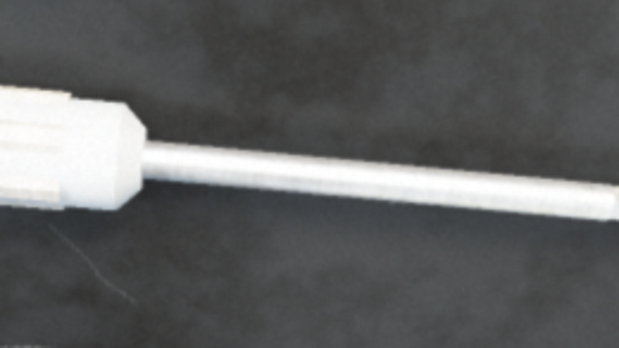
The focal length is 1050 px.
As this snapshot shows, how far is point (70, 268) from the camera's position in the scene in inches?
6.04

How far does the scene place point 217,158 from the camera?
0.14 metres

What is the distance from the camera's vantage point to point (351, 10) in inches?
5.49

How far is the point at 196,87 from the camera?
0.468 ft

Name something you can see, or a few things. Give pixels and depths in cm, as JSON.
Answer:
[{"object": "screwdriver", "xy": [3, 146], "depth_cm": 12.9}]

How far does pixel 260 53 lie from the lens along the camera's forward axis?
141 millimetres

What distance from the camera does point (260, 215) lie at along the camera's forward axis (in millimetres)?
152
